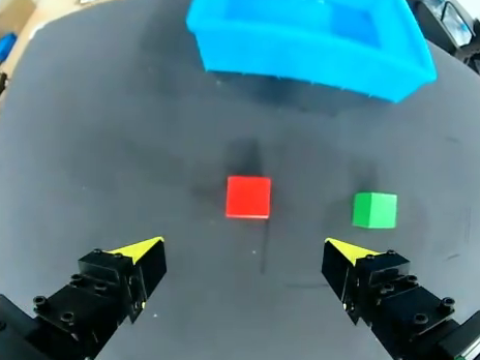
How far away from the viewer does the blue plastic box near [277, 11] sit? 22.0 cm
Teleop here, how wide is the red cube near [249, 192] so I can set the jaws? 3.1 cm
